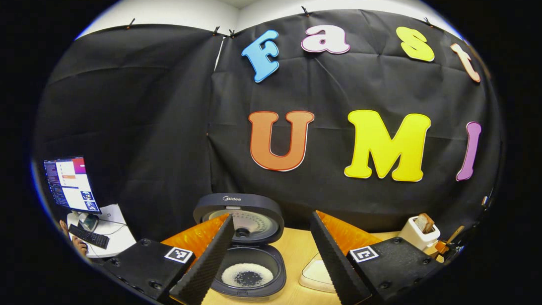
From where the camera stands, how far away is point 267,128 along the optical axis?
0.71 metres

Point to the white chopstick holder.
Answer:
[418,233]

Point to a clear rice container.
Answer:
(313, 273)

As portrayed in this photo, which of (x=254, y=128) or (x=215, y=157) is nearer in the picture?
(x=254, y=128)

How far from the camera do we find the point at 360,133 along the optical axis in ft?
1.60

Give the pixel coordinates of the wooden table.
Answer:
(296, 252)

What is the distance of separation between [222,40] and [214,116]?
26.33 inches

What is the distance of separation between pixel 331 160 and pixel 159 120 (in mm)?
868

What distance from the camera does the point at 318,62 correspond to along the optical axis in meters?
0.53

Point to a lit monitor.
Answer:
(69,184)

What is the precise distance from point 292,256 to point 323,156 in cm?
46.8

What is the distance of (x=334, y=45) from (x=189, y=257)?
0.76m

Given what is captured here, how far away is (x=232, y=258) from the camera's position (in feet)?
1.22

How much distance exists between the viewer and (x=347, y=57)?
1.490 feet

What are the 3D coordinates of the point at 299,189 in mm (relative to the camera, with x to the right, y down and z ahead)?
(117, 174, 637)

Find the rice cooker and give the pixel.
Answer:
(249, 272)

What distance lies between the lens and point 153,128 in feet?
2.16

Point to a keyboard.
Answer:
[89, 237]

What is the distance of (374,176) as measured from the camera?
479mm

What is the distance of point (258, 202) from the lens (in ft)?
0.95

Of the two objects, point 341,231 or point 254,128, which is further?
point 254,128

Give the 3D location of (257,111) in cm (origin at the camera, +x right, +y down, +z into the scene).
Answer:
(-6.7, -22.9, 74.0)

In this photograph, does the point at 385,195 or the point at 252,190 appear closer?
the point at 385,195
